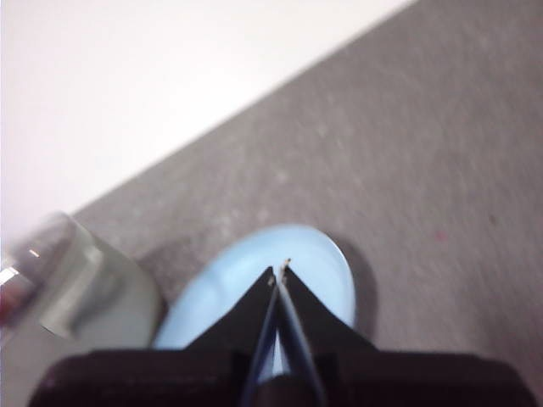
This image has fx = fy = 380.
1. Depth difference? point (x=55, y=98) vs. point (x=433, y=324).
Approximately 58.5 cm
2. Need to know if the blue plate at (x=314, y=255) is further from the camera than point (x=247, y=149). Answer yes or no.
No
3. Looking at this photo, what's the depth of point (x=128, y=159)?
Approximately 92.2 cm
